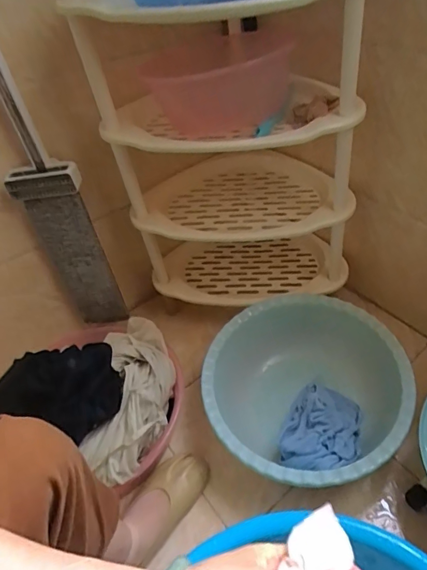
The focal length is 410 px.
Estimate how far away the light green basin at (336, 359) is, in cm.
79.2
